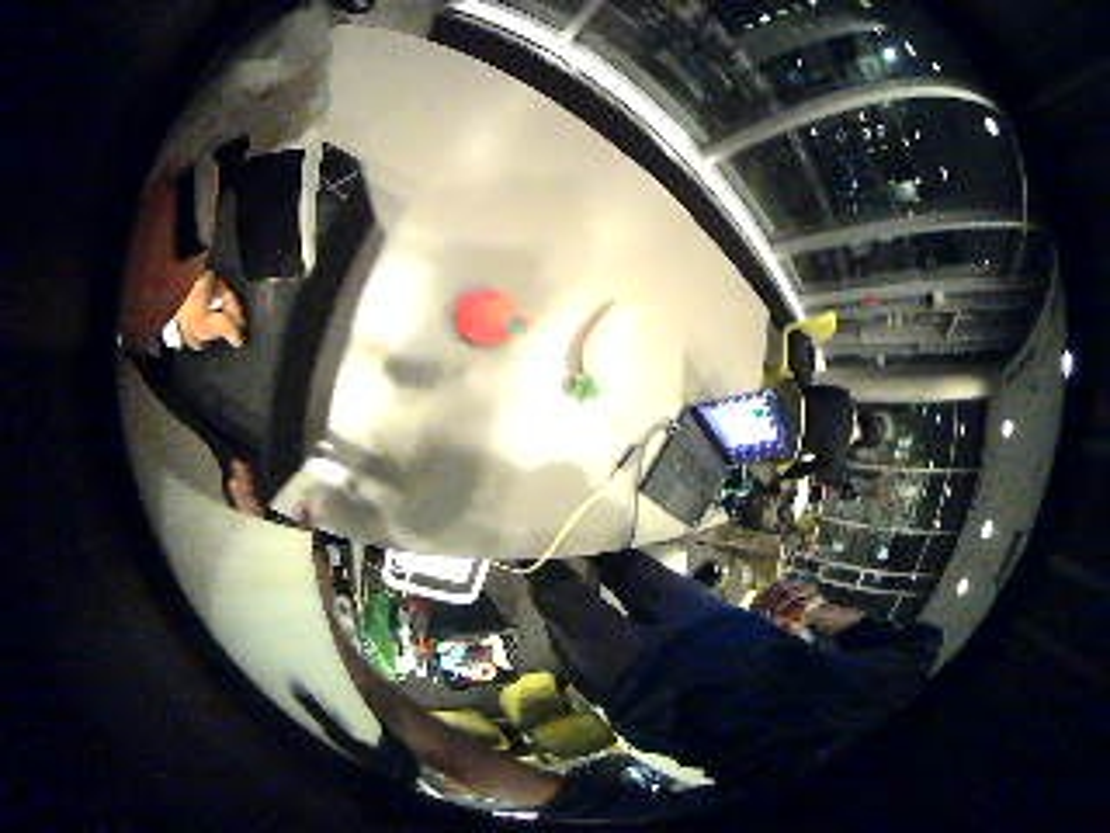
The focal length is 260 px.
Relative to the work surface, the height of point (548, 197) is 0.0cm.
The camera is 41.7cm above the work surface.
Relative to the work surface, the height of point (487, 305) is 6.4cm.
